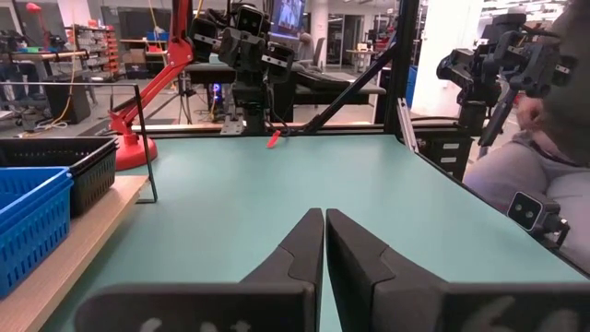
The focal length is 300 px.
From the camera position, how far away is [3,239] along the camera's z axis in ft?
0.769

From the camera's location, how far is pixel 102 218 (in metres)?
0.338

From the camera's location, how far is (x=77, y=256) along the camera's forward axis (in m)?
0.284

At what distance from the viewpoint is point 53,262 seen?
0.277 meters

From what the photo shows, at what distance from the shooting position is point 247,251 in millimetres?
339

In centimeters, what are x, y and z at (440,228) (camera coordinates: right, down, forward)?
(18.6, 7.7, 38.7)

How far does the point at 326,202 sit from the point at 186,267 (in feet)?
0.684

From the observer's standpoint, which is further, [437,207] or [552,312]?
[437,207]

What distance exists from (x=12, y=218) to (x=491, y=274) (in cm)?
45.0

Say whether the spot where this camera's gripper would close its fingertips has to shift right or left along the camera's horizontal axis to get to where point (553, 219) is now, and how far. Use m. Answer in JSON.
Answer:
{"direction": "right", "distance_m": 0.296}

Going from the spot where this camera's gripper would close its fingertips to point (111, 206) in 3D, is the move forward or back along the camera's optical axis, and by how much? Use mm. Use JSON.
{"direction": "forward", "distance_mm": 249}

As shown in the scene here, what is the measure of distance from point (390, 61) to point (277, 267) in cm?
74.7

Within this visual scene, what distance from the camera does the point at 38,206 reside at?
27.4cm

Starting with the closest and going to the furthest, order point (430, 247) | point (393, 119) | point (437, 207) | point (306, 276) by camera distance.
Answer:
point (306, 276) → point (430, 247) → point (437, 207) → point (393, 119)

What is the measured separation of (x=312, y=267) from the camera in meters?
0.064

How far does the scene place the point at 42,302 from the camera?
0.240m

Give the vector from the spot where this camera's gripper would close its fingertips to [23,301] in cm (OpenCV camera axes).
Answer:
(-23.3, 8.8, 13.1)

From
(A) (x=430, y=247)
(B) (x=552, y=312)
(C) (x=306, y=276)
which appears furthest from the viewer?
(A) (x=430, y=247)

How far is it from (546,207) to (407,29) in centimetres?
49.1

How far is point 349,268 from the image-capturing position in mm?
74

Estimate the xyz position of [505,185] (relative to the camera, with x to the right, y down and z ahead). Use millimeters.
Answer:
(333, 27, 474)

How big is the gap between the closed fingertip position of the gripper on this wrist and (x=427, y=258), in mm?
274

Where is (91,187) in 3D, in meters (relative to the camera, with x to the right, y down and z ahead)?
(-0.249, 0.023, 0.358)

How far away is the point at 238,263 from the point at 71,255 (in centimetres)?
15.9

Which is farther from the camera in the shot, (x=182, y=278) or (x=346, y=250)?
(x=182, y=278)

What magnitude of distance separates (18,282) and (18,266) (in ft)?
0.049

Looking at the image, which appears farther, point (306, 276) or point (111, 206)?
point (111, 206)
